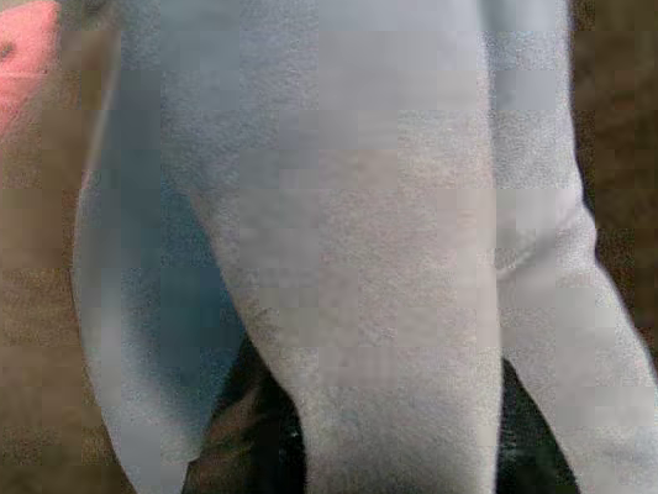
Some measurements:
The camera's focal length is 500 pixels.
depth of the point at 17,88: 0.470 metres
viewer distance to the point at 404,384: 0.058 metres
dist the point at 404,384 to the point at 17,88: 0.539 metres
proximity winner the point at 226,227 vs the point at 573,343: the point at 226,227
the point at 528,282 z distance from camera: 0.114 metres
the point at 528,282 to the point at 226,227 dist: 0.078 metres
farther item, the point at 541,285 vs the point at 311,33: the point at 541,285
